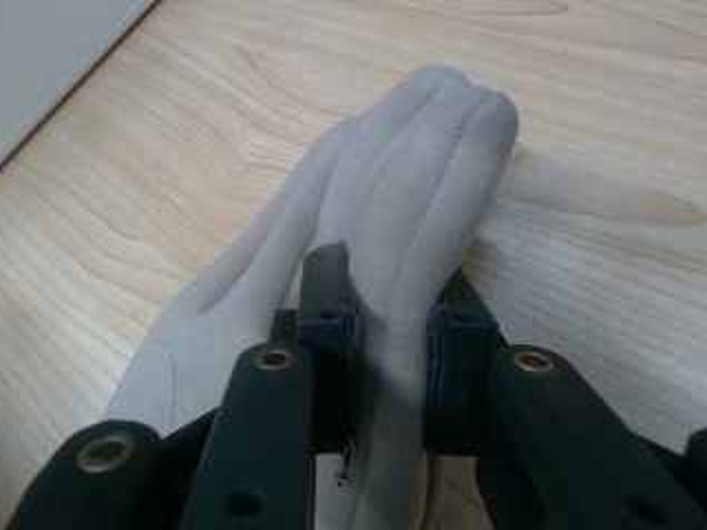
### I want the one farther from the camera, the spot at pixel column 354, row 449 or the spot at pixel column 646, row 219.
the spot at pixel column 646, row 219

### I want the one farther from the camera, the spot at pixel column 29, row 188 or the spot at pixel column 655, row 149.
the spot at pixel column 29, row 188

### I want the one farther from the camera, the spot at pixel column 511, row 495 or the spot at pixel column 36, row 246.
the spot at pixel column 36, row 246

